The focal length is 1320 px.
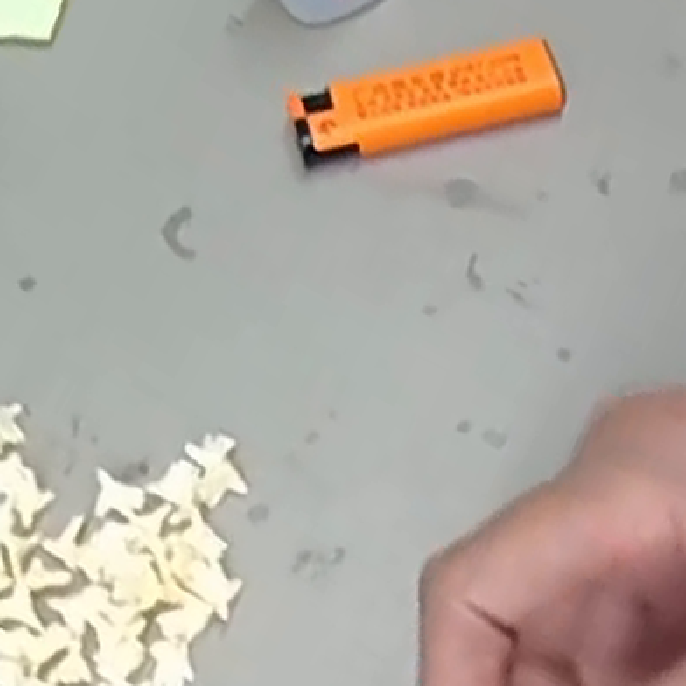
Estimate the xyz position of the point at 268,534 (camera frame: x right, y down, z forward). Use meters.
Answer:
(-0.018, 0.048, 0.338)

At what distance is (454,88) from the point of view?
1.266 feet

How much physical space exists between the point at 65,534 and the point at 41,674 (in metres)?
0.034

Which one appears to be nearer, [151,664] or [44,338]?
[151,664]

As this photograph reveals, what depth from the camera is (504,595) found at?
9.22 inches

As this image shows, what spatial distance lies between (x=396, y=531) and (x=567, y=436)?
52 millimetres

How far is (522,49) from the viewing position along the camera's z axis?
389mm

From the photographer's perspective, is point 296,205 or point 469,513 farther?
point 296,205

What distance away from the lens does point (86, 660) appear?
0.325 metres

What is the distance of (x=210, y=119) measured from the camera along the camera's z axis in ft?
1.312

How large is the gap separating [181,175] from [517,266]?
0.103 meters

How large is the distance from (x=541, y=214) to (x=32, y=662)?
0.179 meters

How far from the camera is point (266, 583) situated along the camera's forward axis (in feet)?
1.089

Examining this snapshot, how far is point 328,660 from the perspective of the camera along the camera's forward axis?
12.74 inches

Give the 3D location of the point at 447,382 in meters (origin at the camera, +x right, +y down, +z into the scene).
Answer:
(0.028, 0.011, 0.356)

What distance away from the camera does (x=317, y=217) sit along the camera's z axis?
38.2cm

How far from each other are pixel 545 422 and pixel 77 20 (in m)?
0.197

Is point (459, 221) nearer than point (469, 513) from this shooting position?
No

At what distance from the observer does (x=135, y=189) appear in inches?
15.36

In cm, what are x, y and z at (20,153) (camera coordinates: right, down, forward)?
(-9.5, -5.6, 39.6)

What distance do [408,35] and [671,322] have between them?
0.426 ft
